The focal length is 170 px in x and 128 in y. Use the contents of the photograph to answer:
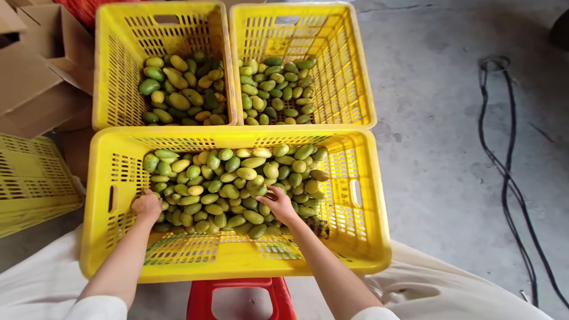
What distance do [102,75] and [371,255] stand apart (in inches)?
33.66

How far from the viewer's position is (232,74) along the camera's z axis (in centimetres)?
43.0

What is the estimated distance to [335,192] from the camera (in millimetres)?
538

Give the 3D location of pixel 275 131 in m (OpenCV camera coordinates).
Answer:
(-0.024, -0.079, 0.380)

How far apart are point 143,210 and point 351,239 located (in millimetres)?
547

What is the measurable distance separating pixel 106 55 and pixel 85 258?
0.655 m

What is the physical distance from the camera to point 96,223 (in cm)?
24.4

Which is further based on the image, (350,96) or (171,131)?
(350,96)

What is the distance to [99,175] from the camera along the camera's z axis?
26.2 cm

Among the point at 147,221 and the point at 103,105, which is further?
the point at 103,105

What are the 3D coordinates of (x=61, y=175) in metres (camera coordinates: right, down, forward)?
(-0.840, 0.070, 0.427)

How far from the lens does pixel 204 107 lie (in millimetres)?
610

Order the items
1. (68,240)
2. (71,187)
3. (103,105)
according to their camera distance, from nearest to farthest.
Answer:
(68,240)
(103,105)
(71,187)

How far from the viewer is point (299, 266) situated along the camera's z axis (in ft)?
1.132

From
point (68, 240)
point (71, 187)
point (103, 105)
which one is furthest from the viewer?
point (71, 187)

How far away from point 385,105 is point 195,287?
1184 millimetres

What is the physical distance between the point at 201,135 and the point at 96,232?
0.358 metres

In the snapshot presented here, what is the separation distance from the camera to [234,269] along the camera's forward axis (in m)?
0.299

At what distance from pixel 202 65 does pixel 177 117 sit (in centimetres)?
26.7

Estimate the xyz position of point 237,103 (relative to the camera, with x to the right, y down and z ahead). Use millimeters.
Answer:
(-120, -188, 423)

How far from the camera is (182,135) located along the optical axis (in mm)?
352

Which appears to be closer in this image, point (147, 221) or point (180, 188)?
point (147, 221)

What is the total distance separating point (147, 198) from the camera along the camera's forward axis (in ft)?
1.214
